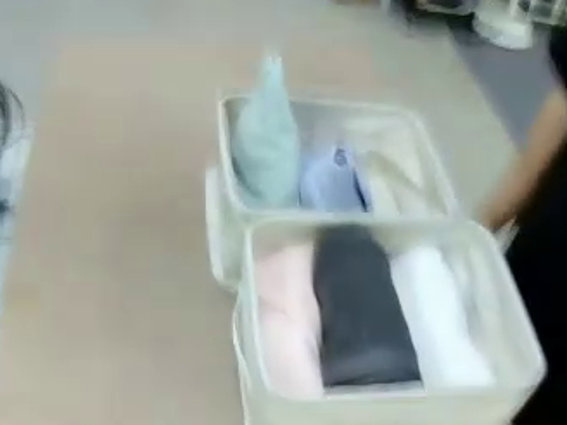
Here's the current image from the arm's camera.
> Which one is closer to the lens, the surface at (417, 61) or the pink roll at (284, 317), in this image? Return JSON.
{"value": "pink roll at (284, 317)"}
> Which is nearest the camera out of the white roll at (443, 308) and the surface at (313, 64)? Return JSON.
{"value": "white roll at (443, 308)"}
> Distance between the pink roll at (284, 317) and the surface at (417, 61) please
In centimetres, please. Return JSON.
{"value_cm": 253.2}
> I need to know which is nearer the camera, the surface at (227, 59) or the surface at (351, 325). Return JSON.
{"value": "surface at (351, 325)"}
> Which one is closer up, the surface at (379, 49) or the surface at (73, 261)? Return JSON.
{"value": "surface at (73, 261)"}
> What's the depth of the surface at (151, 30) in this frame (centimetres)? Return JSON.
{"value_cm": 284.4}
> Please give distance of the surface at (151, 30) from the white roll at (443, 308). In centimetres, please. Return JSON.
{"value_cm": 250.4}
